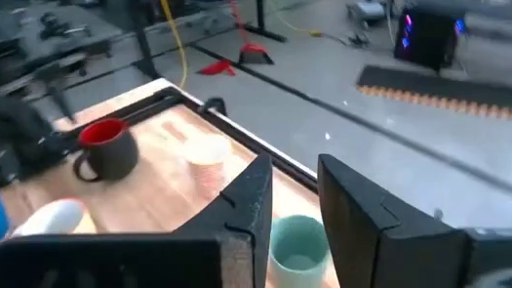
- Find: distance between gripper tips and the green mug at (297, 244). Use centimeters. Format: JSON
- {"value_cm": 42.6}
